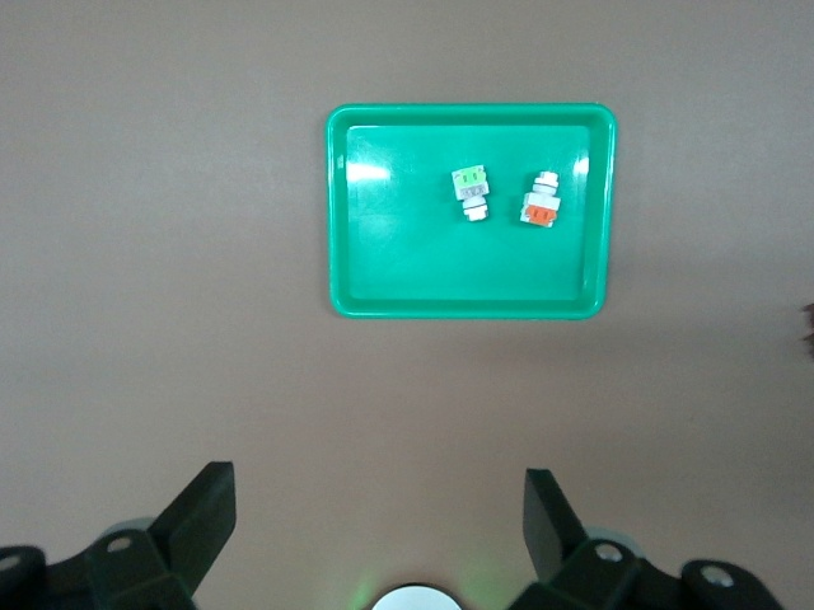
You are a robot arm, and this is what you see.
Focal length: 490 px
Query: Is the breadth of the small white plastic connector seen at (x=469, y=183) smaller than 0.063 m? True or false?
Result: True.
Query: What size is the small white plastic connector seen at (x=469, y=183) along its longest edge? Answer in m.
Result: Around 0.062 m.
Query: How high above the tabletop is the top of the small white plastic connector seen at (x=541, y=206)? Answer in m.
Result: Around 0.033 m.
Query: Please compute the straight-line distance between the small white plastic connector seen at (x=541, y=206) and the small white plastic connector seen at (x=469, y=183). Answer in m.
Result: Around 0.088 m.
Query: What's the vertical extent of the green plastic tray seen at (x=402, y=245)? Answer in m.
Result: Around 0.024 m.
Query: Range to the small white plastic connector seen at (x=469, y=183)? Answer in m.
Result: Around 0.574 m.
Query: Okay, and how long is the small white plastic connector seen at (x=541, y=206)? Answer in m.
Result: Around 0.061 m.
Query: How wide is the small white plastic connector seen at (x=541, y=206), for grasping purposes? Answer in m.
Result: Around 0.040 m.
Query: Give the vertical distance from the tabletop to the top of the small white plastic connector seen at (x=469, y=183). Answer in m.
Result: Around 0.032 m.
